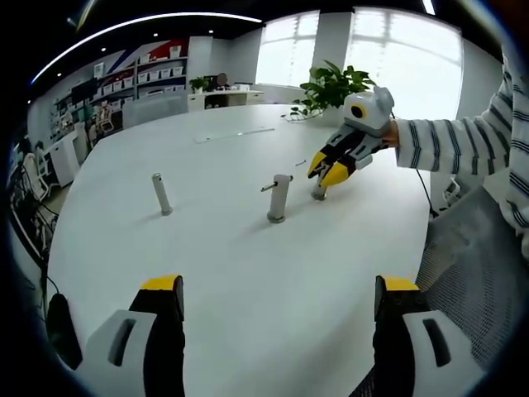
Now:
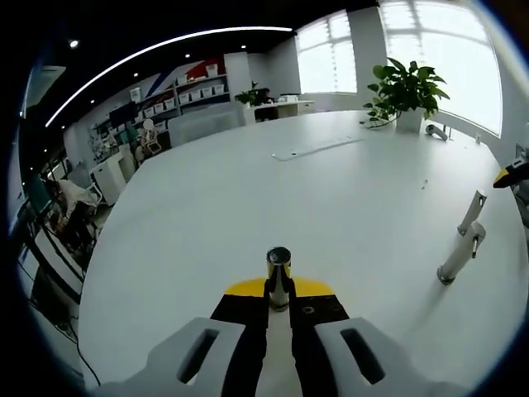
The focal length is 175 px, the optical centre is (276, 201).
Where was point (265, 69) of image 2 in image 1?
[227, 55]
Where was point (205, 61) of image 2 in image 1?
[170, 42]
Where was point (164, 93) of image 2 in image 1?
[125, 70]
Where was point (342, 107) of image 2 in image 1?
[288, 100]
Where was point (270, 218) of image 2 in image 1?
[174, 178]
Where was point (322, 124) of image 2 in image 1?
[250, 115]
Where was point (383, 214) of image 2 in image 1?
[246, 178]
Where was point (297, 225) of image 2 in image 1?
[187, 181]
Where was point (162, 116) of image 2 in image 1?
[119, 94]
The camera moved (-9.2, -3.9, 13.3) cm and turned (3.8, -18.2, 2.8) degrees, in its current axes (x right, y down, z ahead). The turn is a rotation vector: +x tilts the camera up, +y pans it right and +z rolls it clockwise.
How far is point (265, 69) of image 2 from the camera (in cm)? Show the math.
Match in image 1: (227, 55)
Lens distortion: too large to triangulate
Depth by eye ≈ 415.9 cm
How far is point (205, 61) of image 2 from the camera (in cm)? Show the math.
Match in image 1: (170, 42)
Lens distortion: too large to triangulate
Depth by eye ≈ 345.6 cm
